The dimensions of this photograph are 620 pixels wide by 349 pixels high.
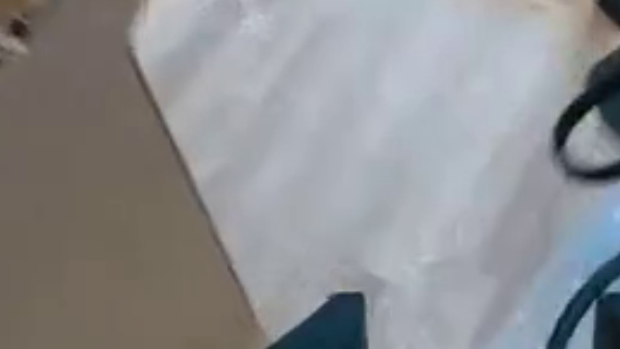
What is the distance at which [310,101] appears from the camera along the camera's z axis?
1.931 feet

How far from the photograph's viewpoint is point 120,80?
0.276 m

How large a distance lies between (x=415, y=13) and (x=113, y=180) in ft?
1.296

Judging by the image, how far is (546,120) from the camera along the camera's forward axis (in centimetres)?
55.4

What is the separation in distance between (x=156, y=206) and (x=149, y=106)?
47 mm

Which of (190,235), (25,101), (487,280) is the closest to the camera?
(25,101)

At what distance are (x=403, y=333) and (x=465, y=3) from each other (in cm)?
28.1

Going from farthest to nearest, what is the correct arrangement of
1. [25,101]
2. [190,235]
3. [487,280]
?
[487,280] → [190,235] → [25,101]

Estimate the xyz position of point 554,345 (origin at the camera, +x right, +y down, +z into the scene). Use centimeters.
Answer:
(15.4, 10.8, 46.9)

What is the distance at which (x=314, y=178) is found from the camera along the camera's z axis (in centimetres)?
55.5

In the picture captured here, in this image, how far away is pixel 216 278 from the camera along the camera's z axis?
0.413 m

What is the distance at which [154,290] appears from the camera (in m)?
0.344

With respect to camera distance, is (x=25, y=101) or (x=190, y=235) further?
(x=190, y=235)

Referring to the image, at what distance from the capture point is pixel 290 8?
0.638 m

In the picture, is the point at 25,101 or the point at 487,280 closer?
the point at 25,101

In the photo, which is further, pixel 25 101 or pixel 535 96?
pixel 535 96

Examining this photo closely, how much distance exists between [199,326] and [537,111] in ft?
0.972

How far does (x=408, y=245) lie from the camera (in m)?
0.519

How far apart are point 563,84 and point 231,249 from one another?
0.273 meters

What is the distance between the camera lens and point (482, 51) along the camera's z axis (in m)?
0.593

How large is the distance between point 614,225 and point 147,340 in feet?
1.044

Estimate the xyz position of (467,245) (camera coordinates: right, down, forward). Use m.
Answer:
(0.107, 0.048, 0.513)

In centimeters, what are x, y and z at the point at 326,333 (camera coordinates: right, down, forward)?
(0.2, 1.8, 9.0)
